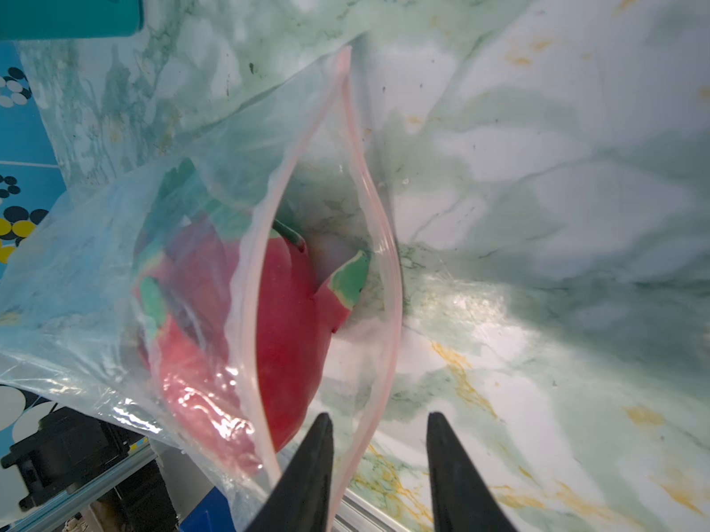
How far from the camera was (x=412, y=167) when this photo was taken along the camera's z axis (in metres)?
0.126

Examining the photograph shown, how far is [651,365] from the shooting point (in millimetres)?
94

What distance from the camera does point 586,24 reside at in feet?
0.268

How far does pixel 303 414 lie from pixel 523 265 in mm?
107

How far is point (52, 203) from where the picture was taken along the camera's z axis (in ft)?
1.757

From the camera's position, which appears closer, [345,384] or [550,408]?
[550,408]

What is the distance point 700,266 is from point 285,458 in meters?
0.192

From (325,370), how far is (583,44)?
0.195 m

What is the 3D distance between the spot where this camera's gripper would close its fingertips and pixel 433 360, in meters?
0.061

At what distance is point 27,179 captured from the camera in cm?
51.5

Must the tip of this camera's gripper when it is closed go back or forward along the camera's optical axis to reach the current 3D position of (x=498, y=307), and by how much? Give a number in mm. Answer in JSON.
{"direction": "forward", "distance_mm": 24}

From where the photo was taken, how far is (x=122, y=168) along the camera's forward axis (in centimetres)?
32.0

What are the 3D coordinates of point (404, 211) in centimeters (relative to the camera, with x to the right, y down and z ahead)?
(2.3, -2.3, 13.4)

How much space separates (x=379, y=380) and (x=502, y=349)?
0.244ft

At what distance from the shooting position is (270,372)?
11.5 cm

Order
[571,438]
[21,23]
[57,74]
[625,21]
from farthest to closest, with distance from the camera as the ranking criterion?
[57,74] → [21,23] → [571,438] → [625,21]

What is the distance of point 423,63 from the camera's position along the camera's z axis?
11.2cm

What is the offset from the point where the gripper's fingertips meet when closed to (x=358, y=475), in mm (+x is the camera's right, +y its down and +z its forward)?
(-3, 88, 115)

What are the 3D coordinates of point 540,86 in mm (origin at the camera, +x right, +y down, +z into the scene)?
(60, -55, 92)

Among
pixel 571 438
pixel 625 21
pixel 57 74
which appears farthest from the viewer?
pixel 57 74

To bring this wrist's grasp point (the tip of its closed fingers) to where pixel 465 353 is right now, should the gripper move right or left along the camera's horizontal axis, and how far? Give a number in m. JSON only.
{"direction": "right", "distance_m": 0.045}

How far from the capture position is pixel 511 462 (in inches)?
5.36

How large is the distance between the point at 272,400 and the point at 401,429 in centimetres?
9.3

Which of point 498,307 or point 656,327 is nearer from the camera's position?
point 656,327

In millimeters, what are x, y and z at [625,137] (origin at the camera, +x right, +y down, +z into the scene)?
(81, -36, 83)

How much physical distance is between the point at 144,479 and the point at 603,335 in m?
0.962

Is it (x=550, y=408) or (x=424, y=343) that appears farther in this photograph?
(x=424, y=343)
